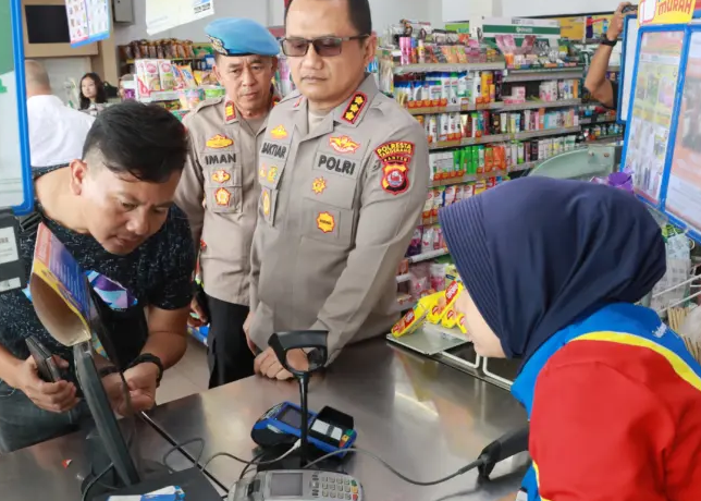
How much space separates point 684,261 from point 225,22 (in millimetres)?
1808

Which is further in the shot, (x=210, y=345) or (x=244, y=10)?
(x=244, y=10)

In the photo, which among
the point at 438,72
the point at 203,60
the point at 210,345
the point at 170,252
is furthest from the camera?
the point at 203,60

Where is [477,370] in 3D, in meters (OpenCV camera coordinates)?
(0.32, 0.31, 1.70)

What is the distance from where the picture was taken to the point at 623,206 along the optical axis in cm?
88

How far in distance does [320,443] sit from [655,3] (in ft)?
5.86

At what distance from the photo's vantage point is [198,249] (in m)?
2.89

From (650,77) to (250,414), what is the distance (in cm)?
161

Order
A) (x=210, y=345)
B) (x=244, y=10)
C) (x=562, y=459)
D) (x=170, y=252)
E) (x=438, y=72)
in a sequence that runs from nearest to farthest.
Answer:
1. (x=562, y=459)
2. (x=170, y=252)
3. (x=210, y=345)
4. (x=438, y=72)
5. (x=244, y=10)

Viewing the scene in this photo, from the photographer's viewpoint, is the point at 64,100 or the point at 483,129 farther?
the point at 64,100

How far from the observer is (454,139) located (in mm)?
4691

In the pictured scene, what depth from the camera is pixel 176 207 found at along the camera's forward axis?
6.00 ft

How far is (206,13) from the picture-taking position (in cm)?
265

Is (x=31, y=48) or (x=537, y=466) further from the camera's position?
(x=31, y=48)

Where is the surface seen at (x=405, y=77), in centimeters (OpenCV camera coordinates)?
(36, -111, 435)

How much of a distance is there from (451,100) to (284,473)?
3.77 metres

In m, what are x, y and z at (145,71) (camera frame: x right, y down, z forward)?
(-1.53, -1.34, 5.01)

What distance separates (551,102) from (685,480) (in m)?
4.96

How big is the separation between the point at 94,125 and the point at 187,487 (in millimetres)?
823

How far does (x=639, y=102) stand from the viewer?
223cm

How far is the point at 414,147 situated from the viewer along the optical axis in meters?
1.91

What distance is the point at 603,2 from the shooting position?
32.4 ft

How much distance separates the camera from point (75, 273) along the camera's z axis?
97 centimetres
